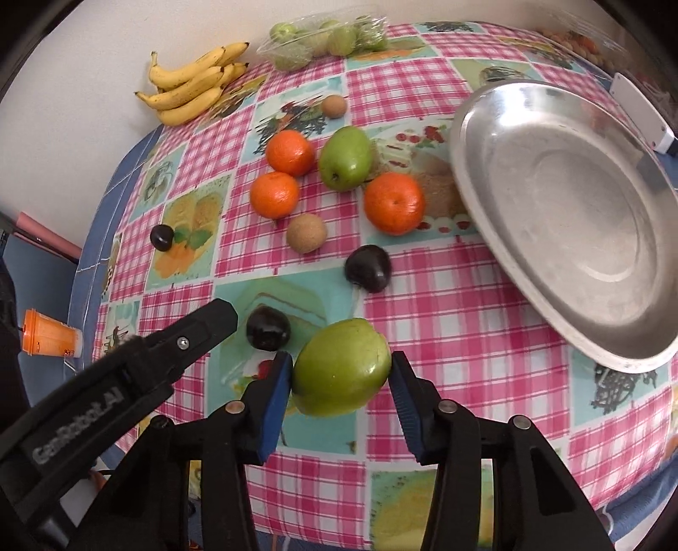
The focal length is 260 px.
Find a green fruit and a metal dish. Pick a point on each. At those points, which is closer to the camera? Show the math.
Green fruit: pixel (342, 366), depth ≈ 9.9 cm
Metal dish: pixel (559, 246), depth ≈ 11.9 cm
Compare the depths: 9.9 < 11.9
Closer to the camera: green fruit
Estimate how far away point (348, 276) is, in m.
0.15
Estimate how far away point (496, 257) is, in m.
0.10
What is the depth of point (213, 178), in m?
0.24
